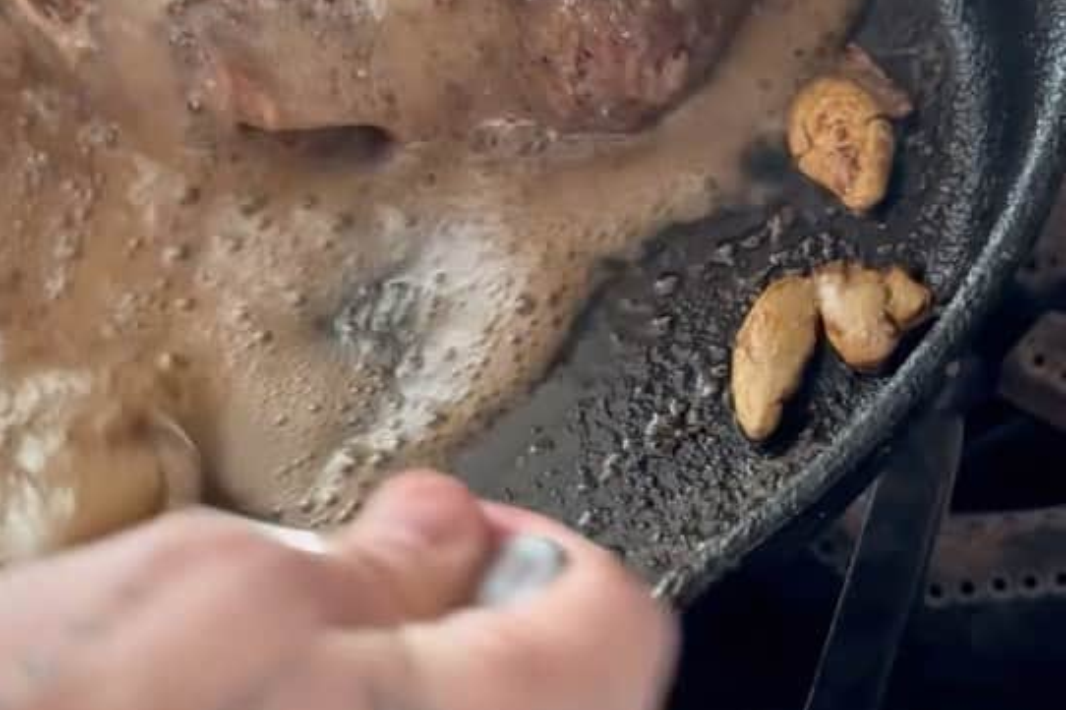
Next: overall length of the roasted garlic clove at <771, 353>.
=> Somewhere around 3.2 centimeters.
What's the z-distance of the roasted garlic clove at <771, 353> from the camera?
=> The depth is 60.0 centimeters.
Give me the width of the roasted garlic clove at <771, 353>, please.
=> About 1.4 centimeters across.
